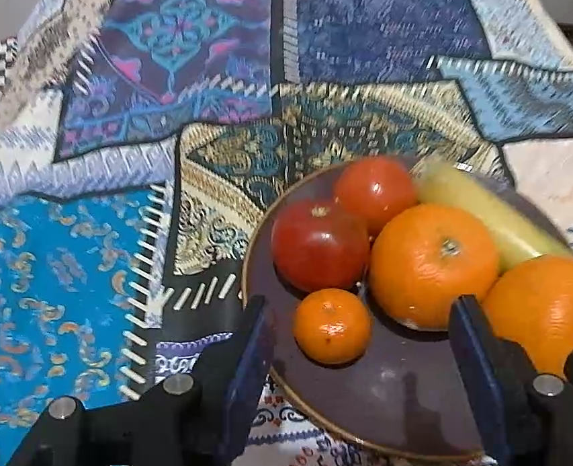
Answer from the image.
How far is the point at 371,50 from me, looking through this camera (centimeters)? No need to be exact.
36
Tell me the distance between the point at 537,265 and the point at 437,200. In centimeters, please. No need to be exact.
8
Need depth of the point at 393,94 from the camera. In centimeters, please. No need to be exact.
33
Give the depth of the point at 559,71 relative to the camera. In centimeters, please. No need to be exact.
36
Which is more close to camera, the point at 537,265 or the point at 437,200?
point at 537,265
